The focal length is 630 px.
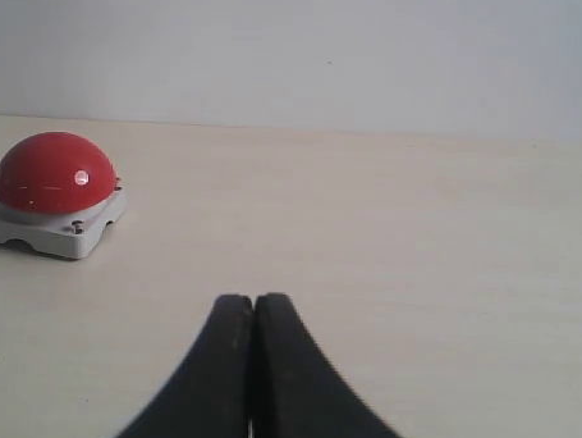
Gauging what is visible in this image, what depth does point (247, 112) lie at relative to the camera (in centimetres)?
68.2

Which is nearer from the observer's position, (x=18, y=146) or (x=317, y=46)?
(x=18, y=146)

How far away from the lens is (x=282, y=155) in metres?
0.641

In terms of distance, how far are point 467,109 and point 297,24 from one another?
0.210 m

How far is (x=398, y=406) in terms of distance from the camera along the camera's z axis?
1.243ft

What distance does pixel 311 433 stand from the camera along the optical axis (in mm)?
76

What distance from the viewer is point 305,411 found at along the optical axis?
0.264 feet

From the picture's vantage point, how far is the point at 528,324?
0.452 meters

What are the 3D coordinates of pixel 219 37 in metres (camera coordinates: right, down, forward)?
(-0.073, -0.186, 0.631)

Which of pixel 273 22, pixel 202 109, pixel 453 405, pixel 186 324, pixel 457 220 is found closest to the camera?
pixel 453 405

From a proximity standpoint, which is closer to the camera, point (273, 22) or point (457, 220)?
point (457, 220)

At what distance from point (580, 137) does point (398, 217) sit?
0.290m

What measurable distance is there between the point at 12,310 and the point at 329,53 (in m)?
0.397

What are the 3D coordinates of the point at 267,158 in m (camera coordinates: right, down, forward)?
(-0.023, -0.062, 0.635)

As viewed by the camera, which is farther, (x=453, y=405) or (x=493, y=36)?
(x=493, y=36)

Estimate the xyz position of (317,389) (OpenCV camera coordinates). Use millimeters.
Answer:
(3, 22, 86)

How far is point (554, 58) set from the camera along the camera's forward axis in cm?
66.2

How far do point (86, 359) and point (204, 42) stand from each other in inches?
14.38

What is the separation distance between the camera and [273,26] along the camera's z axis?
62.7cm

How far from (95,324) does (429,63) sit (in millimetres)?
434

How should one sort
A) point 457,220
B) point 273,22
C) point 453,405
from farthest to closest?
point 273,22 → point 457,220 → point 453,405

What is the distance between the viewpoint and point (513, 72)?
669 mm

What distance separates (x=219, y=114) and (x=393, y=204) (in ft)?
0.733
